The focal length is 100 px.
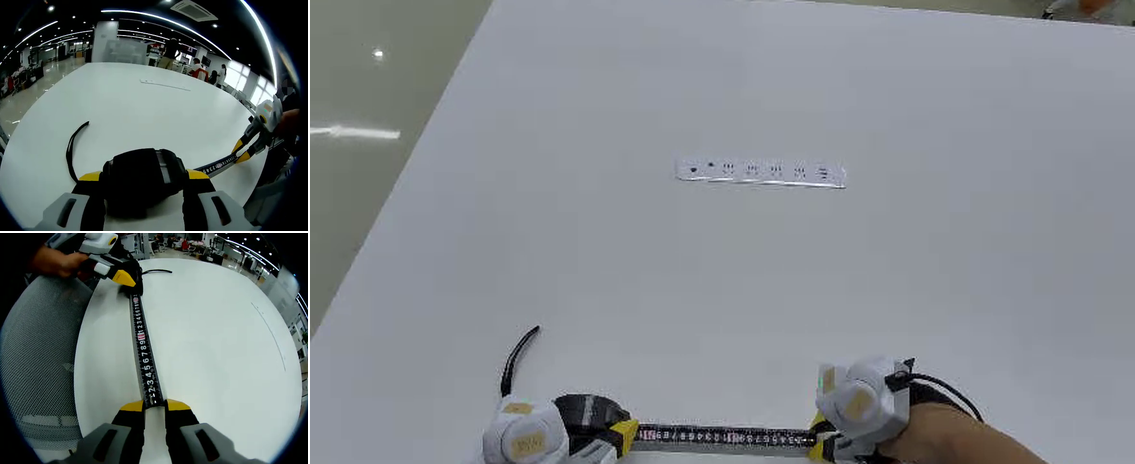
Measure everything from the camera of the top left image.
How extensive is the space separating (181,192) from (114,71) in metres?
0.628

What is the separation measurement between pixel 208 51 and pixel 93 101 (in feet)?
25.609

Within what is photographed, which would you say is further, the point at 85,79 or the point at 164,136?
the point at 85,79

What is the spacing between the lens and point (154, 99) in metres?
0.331

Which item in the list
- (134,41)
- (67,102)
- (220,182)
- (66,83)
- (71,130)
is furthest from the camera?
(134,41)

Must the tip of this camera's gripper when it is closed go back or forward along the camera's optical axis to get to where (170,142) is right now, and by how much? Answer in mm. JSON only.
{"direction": "forward", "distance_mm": 88}

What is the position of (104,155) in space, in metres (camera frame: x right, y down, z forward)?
(-0.074, 0.056, 0.153)

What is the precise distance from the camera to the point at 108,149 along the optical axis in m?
0.164

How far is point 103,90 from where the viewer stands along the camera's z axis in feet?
1.061

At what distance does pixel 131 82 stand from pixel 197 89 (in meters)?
0.425

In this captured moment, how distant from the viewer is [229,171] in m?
0.161

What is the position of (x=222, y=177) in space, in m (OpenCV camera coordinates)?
(0.155, 0.117, 0.149)

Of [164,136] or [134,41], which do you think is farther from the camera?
[134,41]

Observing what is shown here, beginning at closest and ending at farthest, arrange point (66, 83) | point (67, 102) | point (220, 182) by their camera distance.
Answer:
point (220, 182)
point (67, 102)
point (66, 83)

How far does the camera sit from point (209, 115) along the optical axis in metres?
0.337

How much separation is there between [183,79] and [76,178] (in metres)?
0.800

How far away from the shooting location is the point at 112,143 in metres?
0.174

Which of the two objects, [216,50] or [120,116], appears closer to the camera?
[120,116]

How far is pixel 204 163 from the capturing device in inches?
6.86

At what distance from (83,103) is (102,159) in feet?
0.624

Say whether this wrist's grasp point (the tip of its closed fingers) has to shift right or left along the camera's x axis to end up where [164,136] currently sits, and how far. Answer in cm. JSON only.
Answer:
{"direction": "right", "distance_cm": 2.9}

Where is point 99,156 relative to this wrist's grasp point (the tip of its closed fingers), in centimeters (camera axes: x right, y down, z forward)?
(-8.5, -0.1, 3.3)

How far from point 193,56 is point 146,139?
22.869 ft

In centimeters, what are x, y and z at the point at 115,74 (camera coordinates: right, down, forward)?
(-18.0, -25.6, 48.3)

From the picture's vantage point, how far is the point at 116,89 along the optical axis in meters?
0.340

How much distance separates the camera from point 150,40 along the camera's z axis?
4588 mm

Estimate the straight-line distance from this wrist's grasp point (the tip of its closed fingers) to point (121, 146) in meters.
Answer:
0.080
